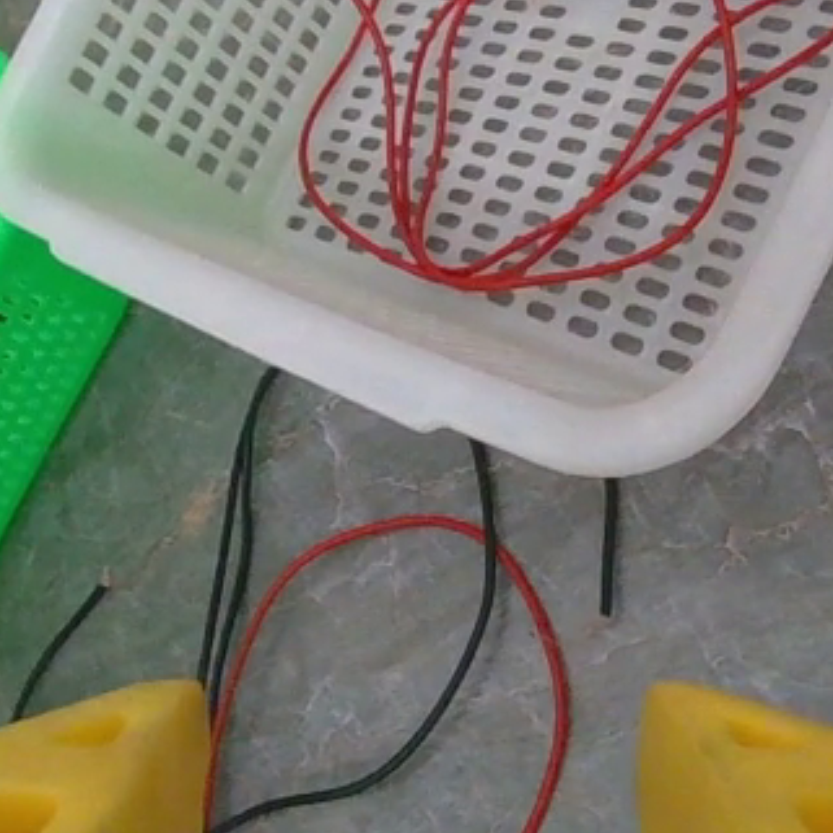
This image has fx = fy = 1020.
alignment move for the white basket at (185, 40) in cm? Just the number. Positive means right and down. [-8.5, -1.4]
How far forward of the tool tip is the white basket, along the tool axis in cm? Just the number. 30.3
